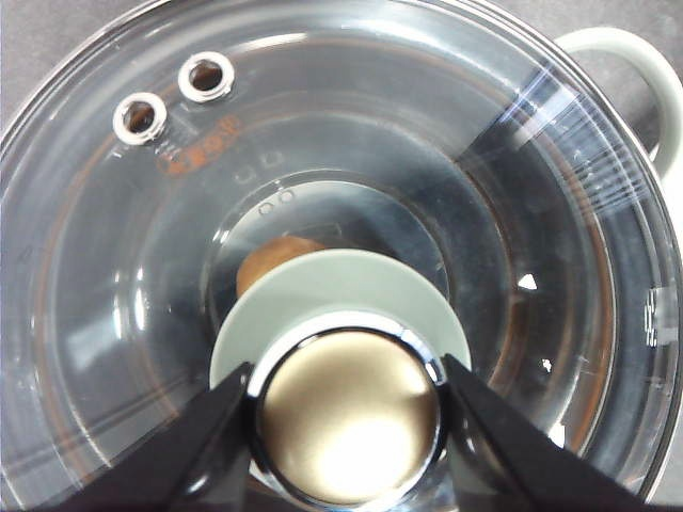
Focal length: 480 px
the surface at <644, 403> observed depth: 172 mm
farther from lens, the surface at <272, 194> or the surface at <335, 412>: The surface at <272, 194>
range to the surface at <85, 372>: 193 mm
the surface at <200, 387> depth from viewpoint: 247 mm
the surface at <24, 392> distance from viewpoint: 169 mm
the surface at <105, 140> distance from lens: 166 mm
